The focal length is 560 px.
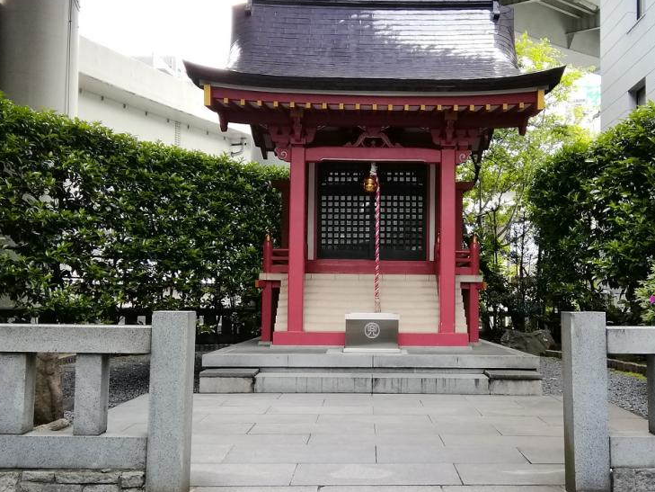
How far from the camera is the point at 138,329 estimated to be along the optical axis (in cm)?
342

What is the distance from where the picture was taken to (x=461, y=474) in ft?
11.8

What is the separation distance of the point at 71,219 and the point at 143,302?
68.4 inches

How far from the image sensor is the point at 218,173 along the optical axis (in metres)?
10.3

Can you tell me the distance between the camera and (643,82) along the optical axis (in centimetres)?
1234

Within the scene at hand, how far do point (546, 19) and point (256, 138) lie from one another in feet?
83.0

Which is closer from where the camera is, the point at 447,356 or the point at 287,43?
the point at 447,356

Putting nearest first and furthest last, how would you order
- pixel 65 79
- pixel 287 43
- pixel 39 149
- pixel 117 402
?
pixel 117 402 < pixel 39 149 < pixel 287 43 < pixel 65 79

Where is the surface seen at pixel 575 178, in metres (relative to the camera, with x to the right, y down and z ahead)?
(4.48, -1.22, 9.76)

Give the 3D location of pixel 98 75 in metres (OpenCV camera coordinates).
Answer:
(-8.45, -6.32, 21.74)

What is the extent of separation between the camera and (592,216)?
31.3 feet

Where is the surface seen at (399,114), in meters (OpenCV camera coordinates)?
(1.09, -1.97, 8.38)

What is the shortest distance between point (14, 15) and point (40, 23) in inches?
21.5

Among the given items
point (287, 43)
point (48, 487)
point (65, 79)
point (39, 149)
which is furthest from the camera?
point (65, 79)

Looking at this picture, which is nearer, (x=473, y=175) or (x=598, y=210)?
(x=598, y=210)

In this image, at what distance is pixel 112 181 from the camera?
29.7 ft

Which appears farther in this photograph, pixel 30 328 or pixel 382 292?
pixel 382 292

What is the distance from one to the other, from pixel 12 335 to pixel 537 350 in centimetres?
978

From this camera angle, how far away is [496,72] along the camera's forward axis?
8.68 meters

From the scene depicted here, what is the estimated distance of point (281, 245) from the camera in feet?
34.6

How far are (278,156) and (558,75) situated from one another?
4310 mm

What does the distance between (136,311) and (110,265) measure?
2.97 feet

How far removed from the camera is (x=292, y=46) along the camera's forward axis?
9.97 meters
